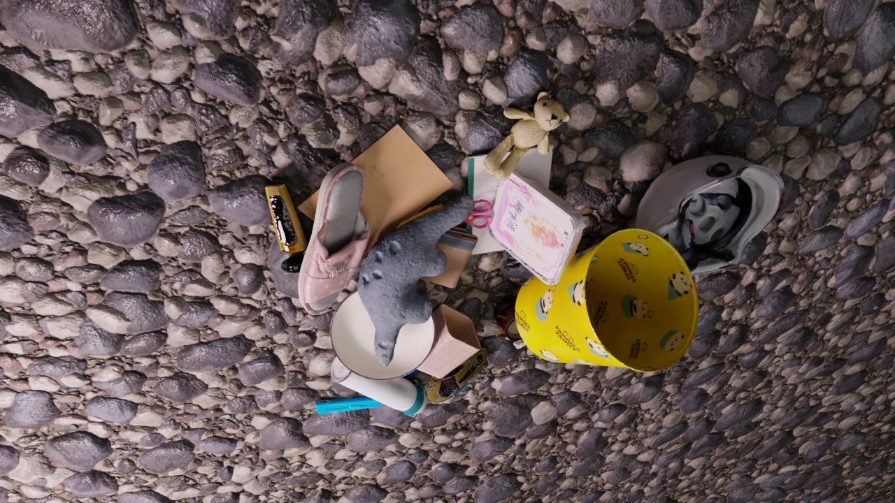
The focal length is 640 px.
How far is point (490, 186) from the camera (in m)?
1.11
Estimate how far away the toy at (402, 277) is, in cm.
108.9
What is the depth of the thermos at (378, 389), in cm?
129.6
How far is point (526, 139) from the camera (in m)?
0.98
